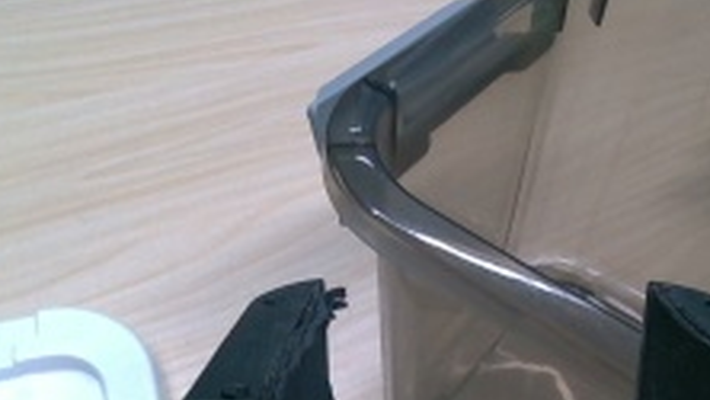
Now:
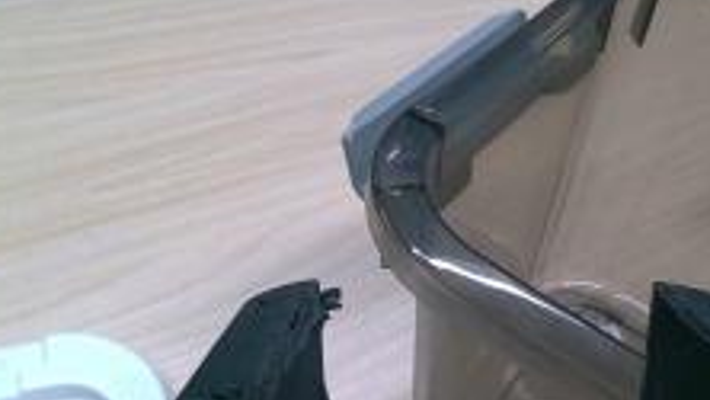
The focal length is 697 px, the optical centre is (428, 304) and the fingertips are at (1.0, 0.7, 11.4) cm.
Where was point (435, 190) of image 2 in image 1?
[390, 154]
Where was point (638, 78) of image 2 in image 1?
[599, 58]
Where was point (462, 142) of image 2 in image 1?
[418, 111]
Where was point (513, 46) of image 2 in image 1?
[472, 24]
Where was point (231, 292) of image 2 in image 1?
[218, 271]
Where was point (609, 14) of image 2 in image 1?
out of view
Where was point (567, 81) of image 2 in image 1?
[527, 59]
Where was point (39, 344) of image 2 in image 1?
[32, 318]
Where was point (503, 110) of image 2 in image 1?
[462, 84]
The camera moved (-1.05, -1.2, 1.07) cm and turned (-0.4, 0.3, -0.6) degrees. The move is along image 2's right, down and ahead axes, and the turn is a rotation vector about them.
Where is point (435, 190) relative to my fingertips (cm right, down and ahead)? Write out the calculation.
Match in image 1: (390, 154)
Lens distortion: small
Without the rotation = (390, 154) rotated by (0.4, -0.3, 0.6) degrees = (388, 148)
Disparity in x = 388 - 435 = -47 px
Pixels from centre = 388 - 428 = -40 px
Depth = (focal length * move right - pixels from centre * move ahead) / disparity = (697 * (-1.05) - (-40) * 1.07) / (-47) = (-731.85 - (-42.8)) / (-47) = -689.05 / (-47) = 14.7 cm
Right of the camera = (x - centre x) * depth / focal length = (435 - 428) * 14.7 / 697 = 0.1 cm
Down from the camera = (y - centre y) * depth / focal length = (190 - 304) * 14.7 / 697 = -2.4 cm
From the fingertips = (right, down, depth) - fingertips = (0.1, -2.4, 14.7) - (1.0, 0.7, 11.4) = (-0.9, -3.1, 3.3) cm
If I closed now, would that point be between the fingertips? no
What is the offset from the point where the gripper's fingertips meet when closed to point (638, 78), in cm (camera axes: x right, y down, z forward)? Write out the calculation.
Match in image 1: (599, 58)
Lens distortion: small
Without the rotation = (599, 58) rotated by (0.4, -0.3, 0.6) degrees = (598, 55)
Disparity in x = 598 - 638 = -40 px
Pixels from centre = 598 - 428 = 170 px
Depth = (focal length * move right - pixels from centre * move ahead) / disparity = (697 * (-1.05) - 170 * 1.07) / (-40) = (-731.85 - 181.9) / (-40) = -913.75 / (-40) = 22.8 cm
Right of the camera = (x - centre x) * depth / focal length = (638 - 428) * 22.8 / 697 = 6.9 cm
Down from the camera = (y - centre y) * depth / focal length = (78 - 304) * 22.8 / 697 = -7.4 cm
From the fingertips = (right, down, depth) - fingertips = (6.9, -7.4, 22.8) - (1.0, 0.7, 11.4) = (5.9, -8.1, 11.4) cm
If I closed now, would that point be between the fingertips? no
